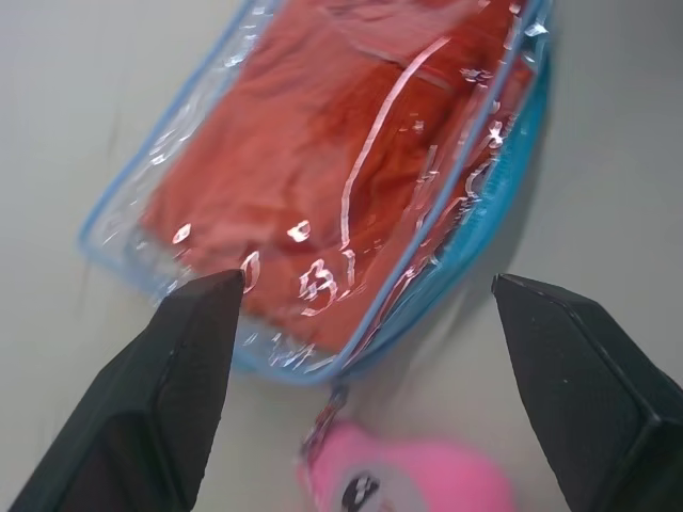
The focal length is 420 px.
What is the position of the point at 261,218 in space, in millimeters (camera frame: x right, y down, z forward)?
(-37, -18, 195)

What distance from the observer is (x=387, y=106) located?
189 mm

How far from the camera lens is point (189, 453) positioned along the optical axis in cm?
6.7

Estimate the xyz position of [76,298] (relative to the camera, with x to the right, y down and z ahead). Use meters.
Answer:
(-0.185, 0.028, 0.291)

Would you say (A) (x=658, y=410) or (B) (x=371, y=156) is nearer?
(A) (x=658, y=410)

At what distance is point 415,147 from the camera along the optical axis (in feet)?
0.60

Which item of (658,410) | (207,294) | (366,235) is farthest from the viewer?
(366,235)

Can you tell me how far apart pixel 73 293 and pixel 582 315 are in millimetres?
320

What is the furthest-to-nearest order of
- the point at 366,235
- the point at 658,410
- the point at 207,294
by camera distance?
the point at 366,235 → the point at 207,294 → the point at 658,410

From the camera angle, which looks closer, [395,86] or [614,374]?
[614,374]

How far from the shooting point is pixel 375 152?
0.18 meters

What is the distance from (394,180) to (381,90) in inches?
1.79

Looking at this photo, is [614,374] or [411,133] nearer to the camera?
[614,374]

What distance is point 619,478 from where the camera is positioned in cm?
6.1

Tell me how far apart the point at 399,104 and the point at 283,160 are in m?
0.06

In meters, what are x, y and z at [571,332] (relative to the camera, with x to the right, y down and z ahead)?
(0.039, 0.013, 0.071)

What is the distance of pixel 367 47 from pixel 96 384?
19.4 centimetres

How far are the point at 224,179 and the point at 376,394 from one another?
0.13 metres

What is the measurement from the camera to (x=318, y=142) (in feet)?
0.66

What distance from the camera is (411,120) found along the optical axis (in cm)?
18.5

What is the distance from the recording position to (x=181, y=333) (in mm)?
68

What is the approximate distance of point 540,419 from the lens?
78 mm
